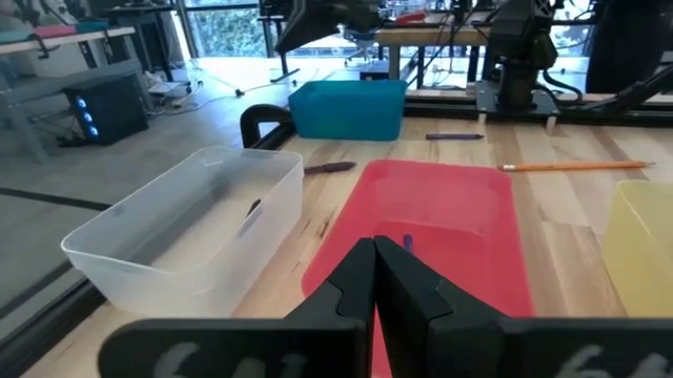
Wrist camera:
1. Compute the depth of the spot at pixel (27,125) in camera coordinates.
Roughly 261 cm.
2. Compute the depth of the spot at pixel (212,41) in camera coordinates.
Roughly 463 cm.
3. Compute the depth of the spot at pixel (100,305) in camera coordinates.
Roughly 28 cm.
